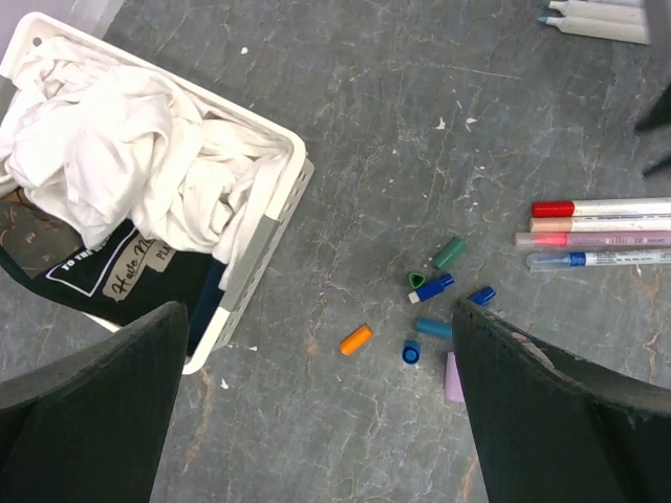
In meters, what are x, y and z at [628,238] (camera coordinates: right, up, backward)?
(0.230, 0.010, -0.359)

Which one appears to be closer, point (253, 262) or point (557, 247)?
point (253, 262)

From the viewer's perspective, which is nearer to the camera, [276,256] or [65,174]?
[65,174]

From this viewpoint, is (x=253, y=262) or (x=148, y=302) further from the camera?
(x=148, y=302)

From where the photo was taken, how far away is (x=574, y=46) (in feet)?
1.244

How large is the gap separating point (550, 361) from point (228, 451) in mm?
409

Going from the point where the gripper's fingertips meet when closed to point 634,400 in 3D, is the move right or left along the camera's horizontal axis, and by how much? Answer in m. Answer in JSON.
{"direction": "right", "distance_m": 0.052}

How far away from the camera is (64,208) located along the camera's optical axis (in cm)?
36.9

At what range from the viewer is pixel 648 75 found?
368mm

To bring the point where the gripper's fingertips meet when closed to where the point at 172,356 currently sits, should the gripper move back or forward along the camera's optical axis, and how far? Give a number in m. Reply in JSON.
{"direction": "back", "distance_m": 0.019}

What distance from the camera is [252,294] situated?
0.430m

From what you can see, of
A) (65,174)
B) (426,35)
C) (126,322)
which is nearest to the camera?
(65,174)

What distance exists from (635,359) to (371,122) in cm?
29.5

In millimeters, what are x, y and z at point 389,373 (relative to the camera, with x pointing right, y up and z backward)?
(48, -109, -405)

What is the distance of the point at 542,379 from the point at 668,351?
1.180 feet

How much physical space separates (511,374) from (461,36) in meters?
0.372

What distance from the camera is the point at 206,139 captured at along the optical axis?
14.09 inches

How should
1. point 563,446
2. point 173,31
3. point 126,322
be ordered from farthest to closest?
1. point 173,31
2. point 126,322
3. point 563,446

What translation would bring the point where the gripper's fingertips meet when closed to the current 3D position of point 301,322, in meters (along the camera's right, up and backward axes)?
(-0.026, -0.047, -0.272)

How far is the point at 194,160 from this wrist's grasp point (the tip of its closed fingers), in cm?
24.1

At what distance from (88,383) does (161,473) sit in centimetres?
43.3

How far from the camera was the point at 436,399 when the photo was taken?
0.397 m

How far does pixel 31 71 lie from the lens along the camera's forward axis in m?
0.401

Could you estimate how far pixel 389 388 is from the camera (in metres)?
0.405

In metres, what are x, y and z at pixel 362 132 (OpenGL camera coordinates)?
(0.024, 0.108, -0.413)

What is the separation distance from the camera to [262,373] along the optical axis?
428mm

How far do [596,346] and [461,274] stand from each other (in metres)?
0.121
